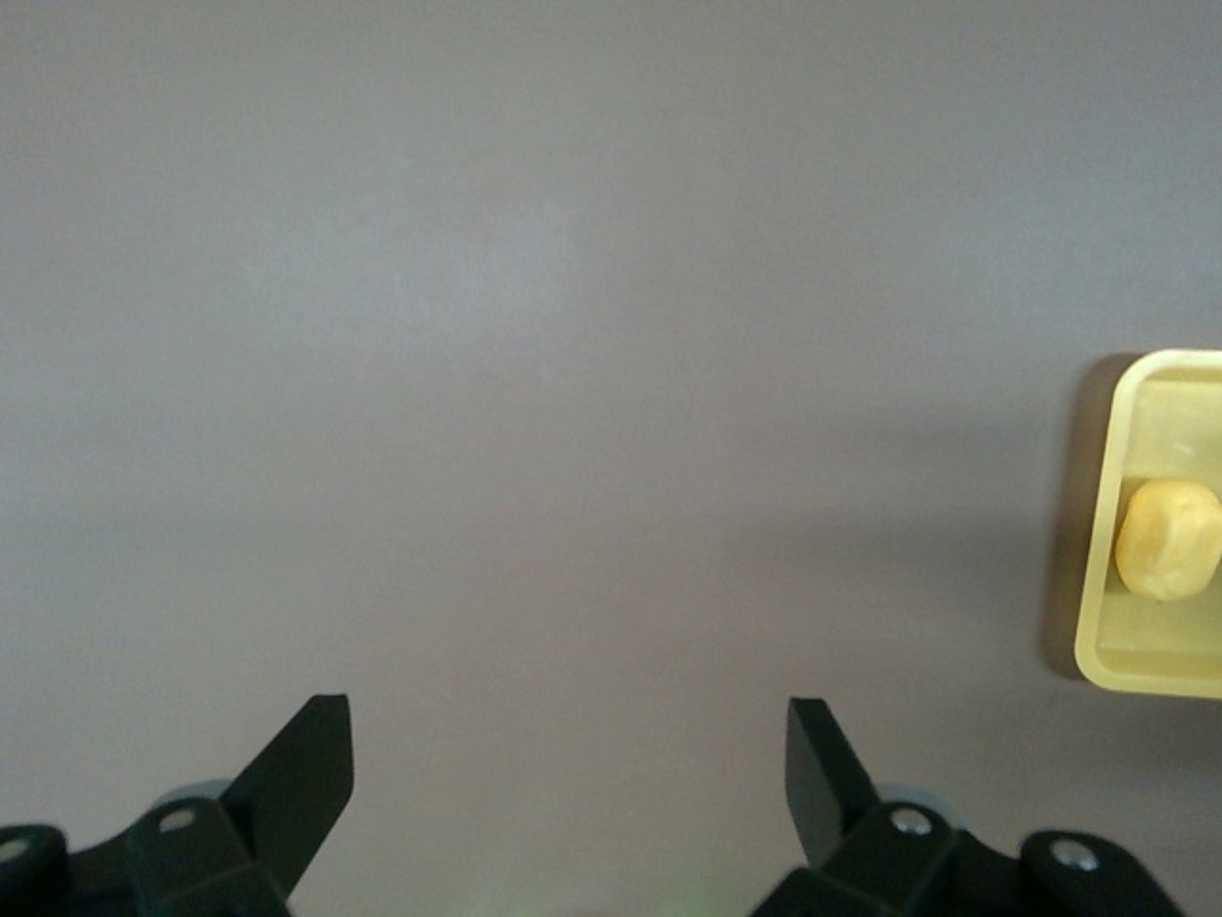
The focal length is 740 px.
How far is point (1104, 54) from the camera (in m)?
0.521
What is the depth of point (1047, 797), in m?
0.616
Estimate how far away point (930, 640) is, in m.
0.606
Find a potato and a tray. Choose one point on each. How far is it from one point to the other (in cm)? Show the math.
Potato: pixel (1165, 537), depth ≈ 53.8 cm
Tray: pixel (1098, 575), depth ≈ 56.7 cm
Offset across the image ≈ 4.4 cm
Depth offset = 56.7 − 53.8 = 2.9 cm
Straight-line distance = √(offset across the image² + depth offset²) = √(4.4² + 2.9²) = 5.3 cm
